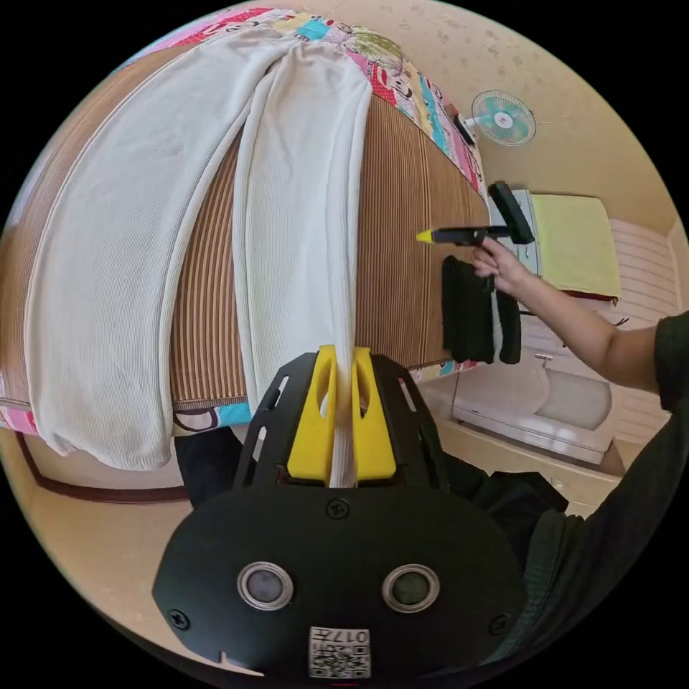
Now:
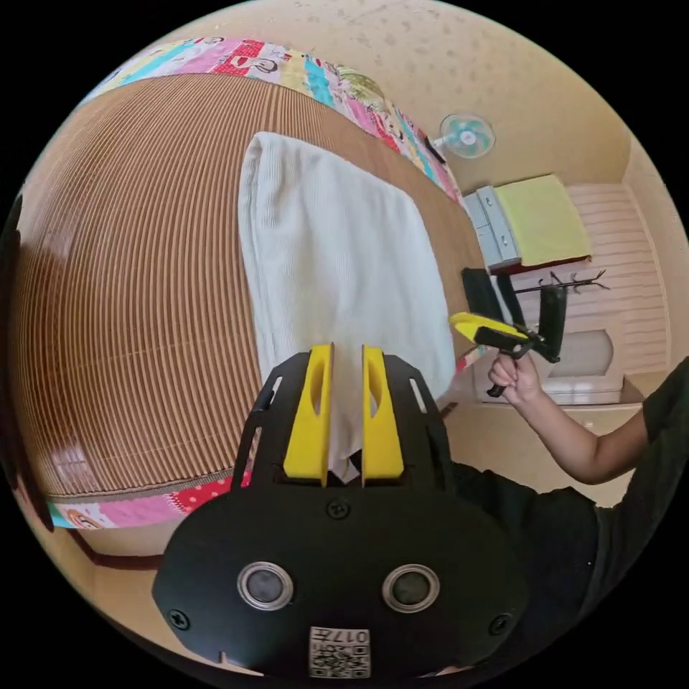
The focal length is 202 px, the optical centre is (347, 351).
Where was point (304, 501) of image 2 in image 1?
on the gripper
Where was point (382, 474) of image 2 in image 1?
on the gripper
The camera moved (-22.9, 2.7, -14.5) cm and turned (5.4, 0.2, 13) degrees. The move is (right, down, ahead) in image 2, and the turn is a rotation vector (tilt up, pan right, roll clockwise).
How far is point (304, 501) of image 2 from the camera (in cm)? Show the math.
In image 1: it moves with the camera, so can't triangulate
Depth ~ 4.8 cm
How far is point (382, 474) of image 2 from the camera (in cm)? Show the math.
In image 1: it moves with the camera, so can't triangulate
Depth ~ 6.2 cm
